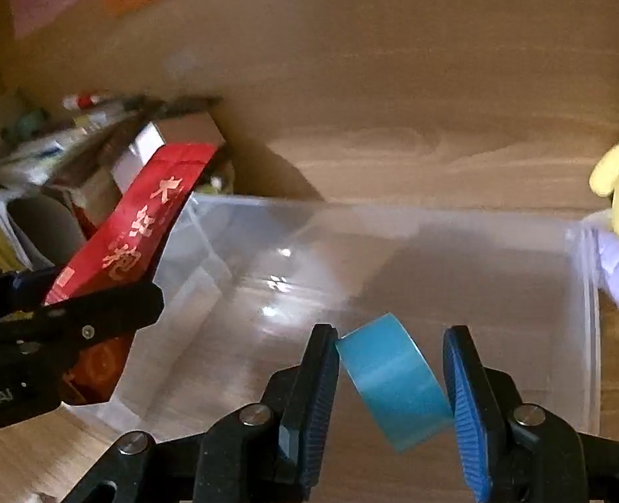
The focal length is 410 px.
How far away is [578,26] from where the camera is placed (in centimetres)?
18.2

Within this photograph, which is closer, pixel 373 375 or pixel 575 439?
pixel 575 439

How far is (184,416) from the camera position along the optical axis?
23.3cm

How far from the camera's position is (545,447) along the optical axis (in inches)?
2.29

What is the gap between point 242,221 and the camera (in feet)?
0.863

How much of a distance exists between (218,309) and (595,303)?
243 millimetres

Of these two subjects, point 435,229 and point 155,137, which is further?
point 155,137

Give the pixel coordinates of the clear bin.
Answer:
(583, 328)

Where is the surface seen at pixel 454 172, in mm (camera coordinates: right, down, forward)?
(108, -60, 290)

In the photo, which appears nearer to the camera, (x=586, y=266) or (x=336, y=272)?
(x=586, y=266)

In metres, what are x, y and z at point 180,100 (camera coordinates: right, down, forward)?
(-0.117, -0.128, 0.327)

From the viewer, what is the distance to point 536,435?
0.062m

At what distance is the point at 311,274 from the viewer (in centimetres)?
27.0

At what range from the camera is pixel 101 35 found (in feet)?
1.037

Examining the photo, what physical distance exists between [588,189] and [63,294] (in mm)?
339

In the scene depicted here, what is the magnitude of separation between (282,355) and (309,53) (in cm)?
20.7

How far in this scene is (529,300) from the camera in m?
0.204

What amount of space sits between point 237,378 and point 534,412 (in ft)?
0.667
